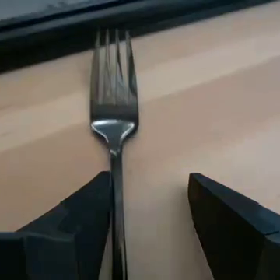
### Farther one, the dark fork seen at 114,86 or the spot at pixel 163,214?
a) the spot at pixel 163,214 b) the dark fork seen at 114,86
b) the dark fork seen at 114,86

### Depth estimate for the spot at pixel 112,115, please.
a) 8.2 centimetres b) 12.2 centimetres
b) 12.2 centimetres

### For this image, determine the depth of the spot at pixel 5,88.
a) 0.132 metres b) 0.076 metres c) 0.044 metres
a) 0.132 metres

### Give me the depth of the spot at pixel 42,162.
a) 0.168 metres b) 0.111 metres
b) 0.111 metres

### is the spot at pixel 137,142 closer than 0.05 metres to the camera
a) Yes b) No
b) No

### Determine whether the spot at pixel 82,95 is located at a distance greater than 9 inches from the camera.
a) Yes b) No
b) No

